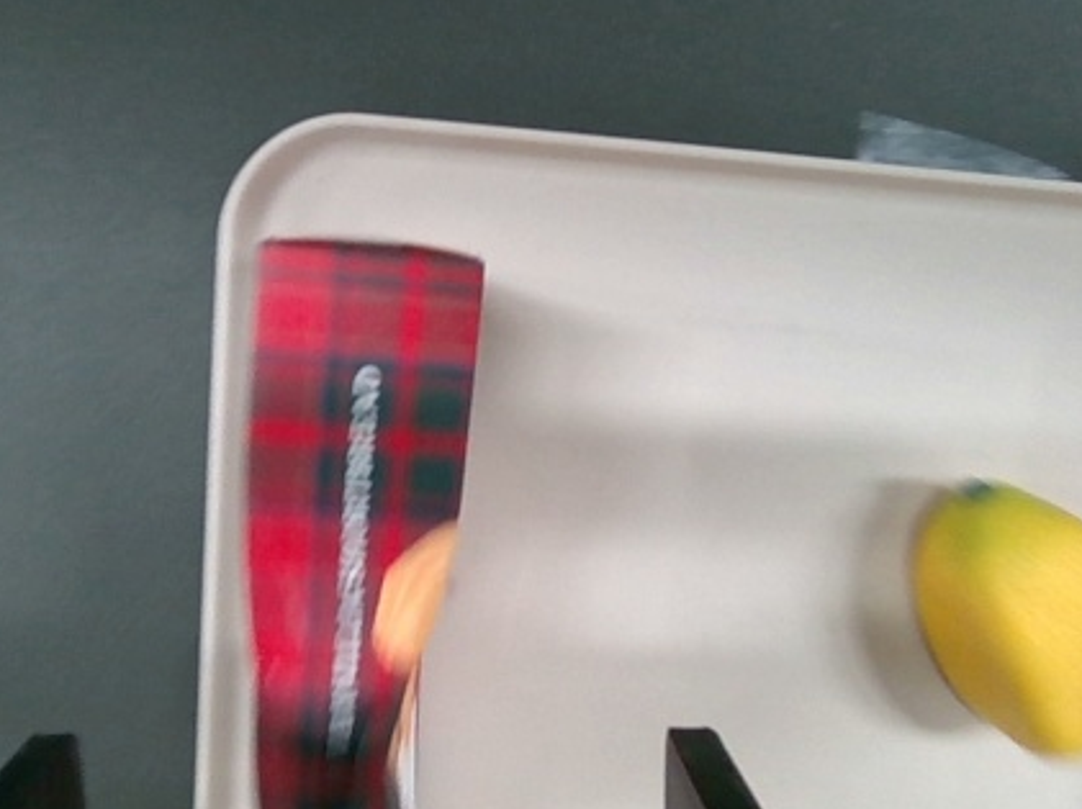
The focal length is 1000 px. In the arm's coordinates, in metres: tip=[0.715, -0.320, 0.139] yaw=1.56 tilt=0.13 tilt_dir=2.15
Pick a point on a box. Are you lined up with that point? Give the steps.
Box: pixel (361, 589)
Spot straight below the gripper: (362, 687)
Gap right in the image ≈ 0.000 m
Gap up in the image ≈ 0.019 m
Image right, in the arm's axes = (cos(yaw), sin(yaw)) = (cos(1.56), sin(1.56)) = (0.011, 1.000)
Image up, in the arm's axes = (-sin(yaw), cos(yaw)) = (-1.000, 0.011)
Move = gap right × image right + gap up × image up = 0.000 × (0.011, 1.000) + 0.019 × (-1.000, 0.011) = (-0.019, 0.000) m
Goal = tip + move = (0.715, -0.320) + (-0.019, 0.000) = (0.696, -0.320) m
Distance to move = √((-0.019)² + 0.000²) = 0.019 m
Lined up (within 0.02 m)? 0.019 < 0.02, so yes
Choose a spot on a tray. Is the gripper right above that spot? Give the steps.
Tray: pixel (692, 409)
Spot straight below the gripper: (362, 687)
Gap right in the image ≈ 0.103 m
Gap up in the image ≈ 0.042 m
Image right, in the arm's axes = (cos(yaw), sin(yaw)) = (cos(1.56), sin(1.56)) = (0.011, 1.000)
Image up, in the arm's axes = (-sin(yaw), cos(yaw)) = (-1.000, 0.011)
Move = gap right × image right + gap up × image up = 0.103 × (0.011, 1.000) + 0.042 × (-1.000, 0.011) = (-0.041, 0.103) m
Goal = tip + move = (0.715, -0.320) + (-0.041, 0.103) = (0.674, -0.217) m
Distance to move = √((-0.041)² + 0.103²) = 0.111 m
Lined up (within 0.02 m)? 0.111 ≥ 0.02, so no
